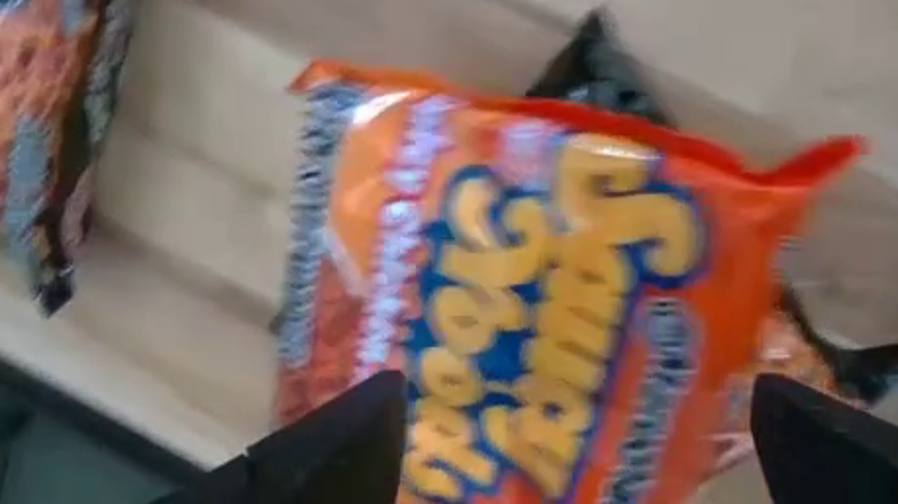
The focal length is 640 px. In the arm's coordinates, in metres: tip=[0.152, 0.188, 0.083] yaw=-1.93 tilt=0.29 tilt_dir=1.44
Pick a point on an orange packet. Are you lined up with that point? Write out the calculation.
Orange packet: at (540, 381)
Where the gripper would land: (598, 354)
Error right in the picture ≈ -0.012 m
Error up in the picture ≈ -0.009 m
Picture right, in the arm's axes = (cos(yaw), sin(yaw)) = (cos(-1.93), sin(-1.93)) = (-0.352, -0.936)
Picture up, in the arm's axes = (-sin(yaw), cos(yaw)) = (0.936, -0.352)
Move = error right × picture right + error up × picture up = -0.012 × (-0.352, -0.936) + (-0.009) × (0.936, -0.352) = (-0.004, 0.014) m
Target = tip + move = (0.152, 0.188) + (-0.004, 0.014) = (0.148, 0.202) m
Length of the move = √((-0.004)² + 0.014²) = 0.015 m
Lined up (within 0.02 m)? 0.015 < 0.02, so yes
